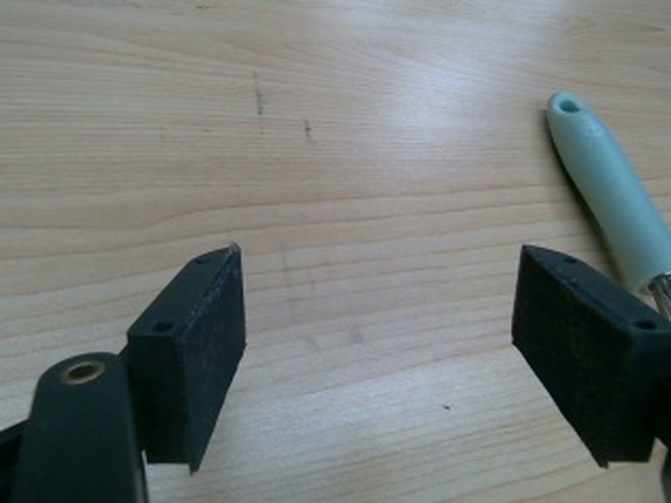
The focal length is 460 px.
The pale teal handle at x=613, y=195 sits 20.2 centimeters from the camera.
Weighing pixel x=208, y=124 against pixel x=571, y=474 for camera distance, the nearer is pixel x=571, y=474.
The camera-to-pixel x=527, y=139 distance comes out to 24.5 centimeters.
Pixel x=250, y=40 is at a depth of 23.6 centimeters.
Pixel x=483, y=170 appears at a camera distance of 22.3 centimeters.
